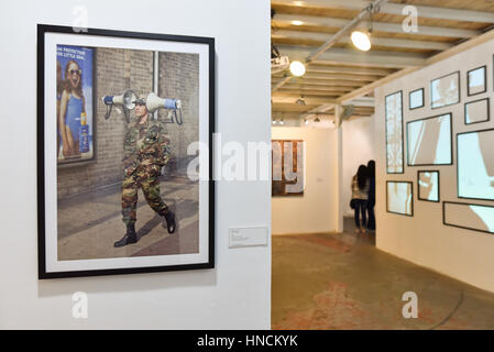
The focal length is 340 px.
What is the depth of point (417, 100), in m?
5.012
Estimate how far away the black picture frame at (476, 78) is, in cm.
390.2
